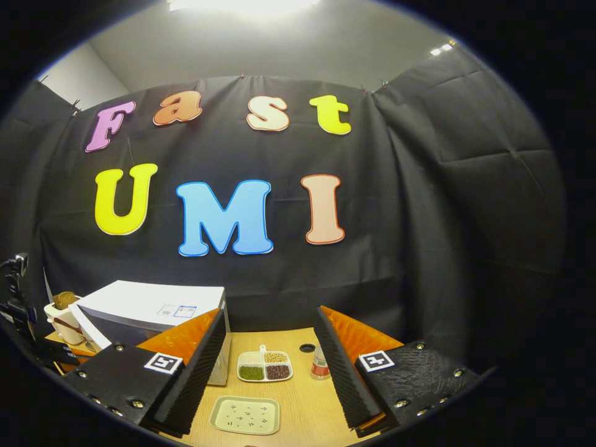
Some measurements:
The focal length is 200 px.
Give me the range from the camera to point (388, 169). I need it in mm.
Around 823 millimetres
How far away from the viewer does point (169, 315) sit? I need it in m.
Around 0.340 metres
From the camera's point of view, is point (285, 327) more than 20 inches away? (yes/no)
Yes
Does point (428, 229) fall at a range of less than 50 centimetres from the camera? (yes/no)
No
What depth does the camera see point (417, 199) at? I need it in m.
Around 0.722 metres
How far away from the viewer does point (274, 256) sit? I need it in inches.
Around 27.7 inches
